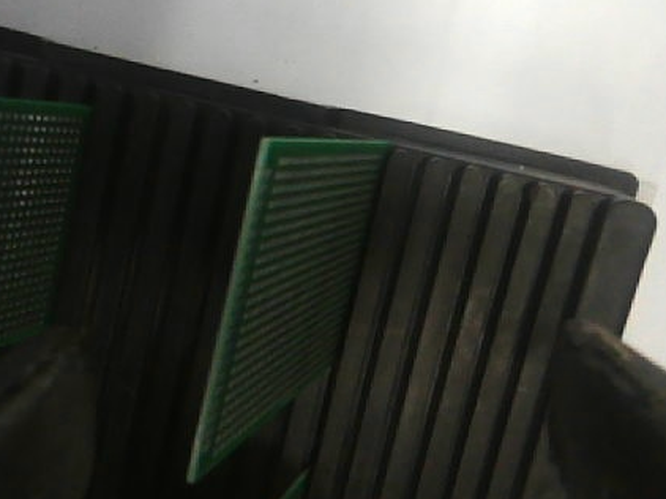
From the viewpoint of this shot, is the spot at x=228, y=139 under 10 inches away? Yes
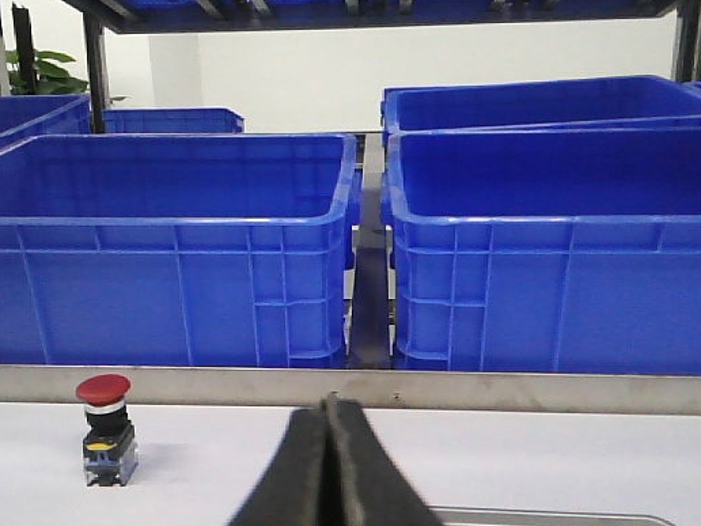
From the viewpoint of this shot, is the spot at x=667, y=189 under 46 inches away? Yes
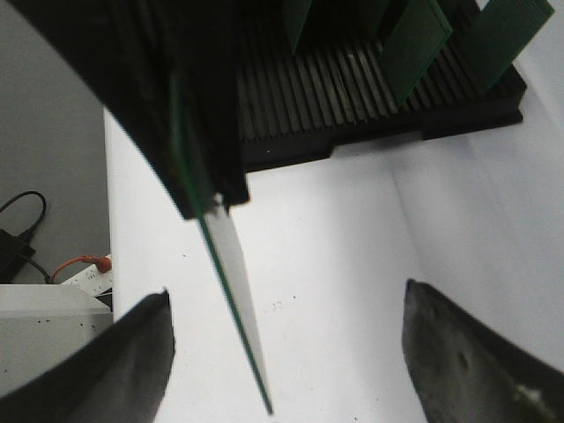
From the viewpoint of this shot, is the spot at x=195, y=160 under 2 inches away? No
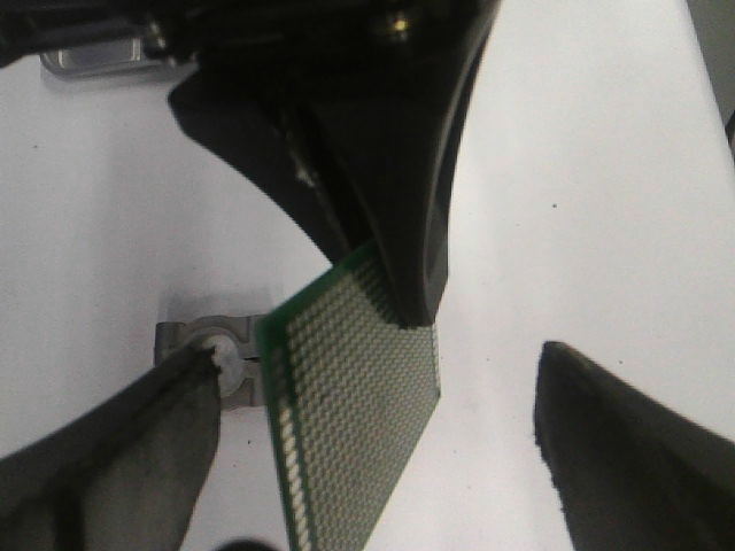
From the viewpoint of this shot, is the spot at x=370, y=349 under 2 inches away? No
